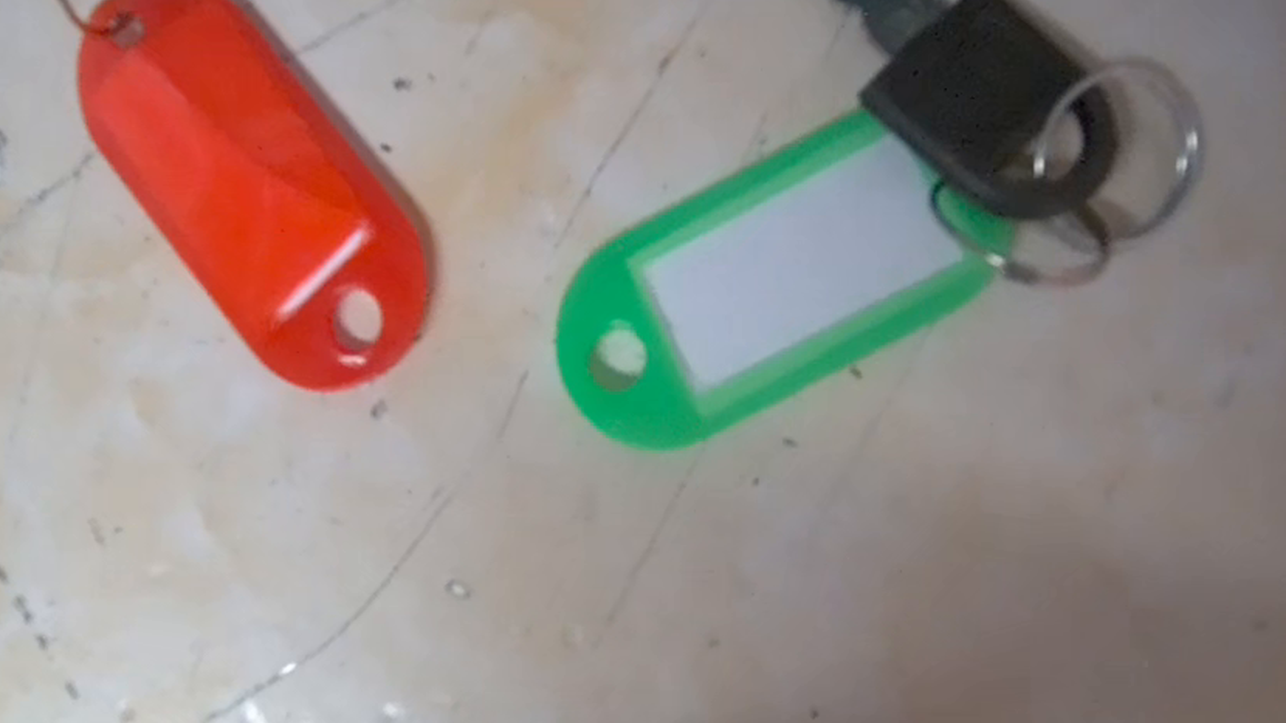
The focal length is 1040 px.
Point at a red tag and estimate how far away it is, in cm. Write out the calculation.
Location: (290, 228)
Endpoints: (170, 243), (334, 115)
Span in pixels = sqrt((334 - 170)^2 + (243 - 115)^2) = 208 px
True span ≈ 2.2 cm
Distance = focal length * true span / span in pixels = 1040 * 2.2 / 208 = 11.0 cm
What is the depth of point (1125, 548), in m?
0.11
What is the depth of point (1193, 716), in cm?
10.6
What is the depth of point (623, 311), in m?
0.11
